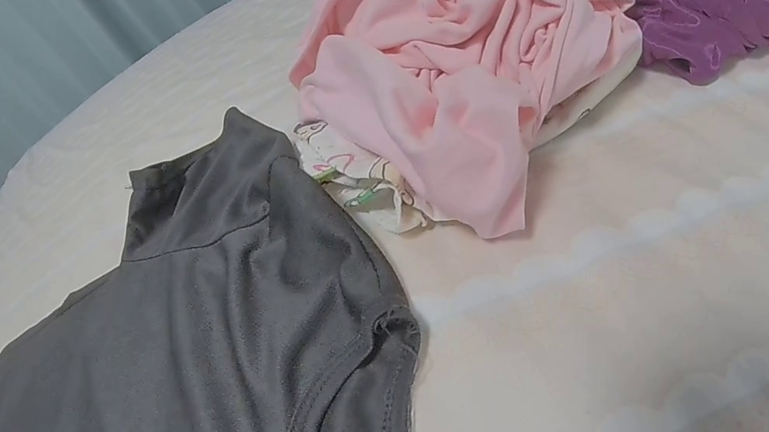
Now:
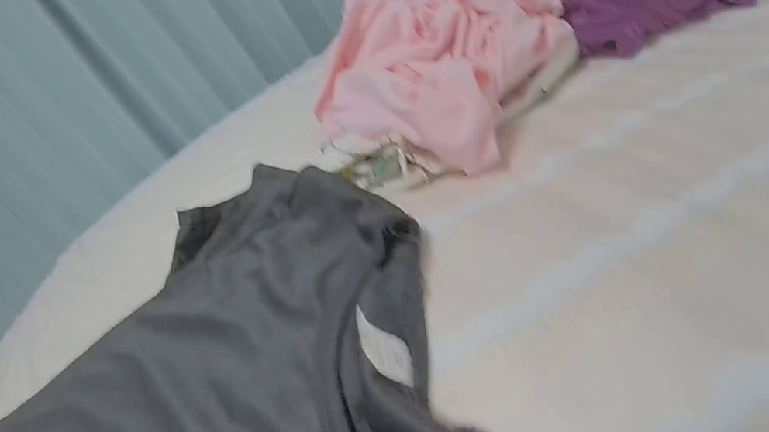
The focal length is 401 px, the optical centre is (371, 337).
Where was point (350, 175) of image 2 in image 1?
[331, 186]
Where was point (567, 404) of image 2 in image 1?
out of view
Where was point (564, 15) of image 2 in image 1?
[634, 9]
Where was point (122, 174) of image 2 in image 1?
[83, 78]
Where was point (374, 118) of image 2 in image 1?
[367, 127]
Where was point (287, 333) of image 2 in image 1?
[246, 423]
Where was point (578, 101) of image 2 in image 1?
[631, 140]
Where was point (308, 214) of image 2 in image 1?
[282, 234]
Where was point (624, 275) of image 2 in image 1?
out of view
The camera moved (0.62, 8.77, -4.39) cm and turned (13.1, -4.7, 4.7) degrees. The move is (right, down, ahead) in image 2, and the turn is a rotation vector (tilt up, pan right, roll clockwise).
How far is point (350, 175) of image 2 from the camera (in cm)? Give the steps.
Match in image 1: (331, 186)
Lens distortion: small
With the camera's turn undone = (331, 186) rotated by (-13.1, 4.7, -4.7) degrees = (358, 287)
Disparity in y = 287 - 175 = 112 px
Pixels from centre = 287 - 337 = -50 px
Depth = (focal length * move down - pixels from centre * move ahead) / disparity = (401 * 8.77 - (-50) * (-4.39)) / 112 = (3516.77 - 219.5) / 112 = 3297.27 / 112 = 29.4 cm
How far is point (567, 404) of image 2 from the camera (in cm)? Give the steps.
Match in image 1: out of view, so can't triangulate
Estimated depth: about 12.5 cm
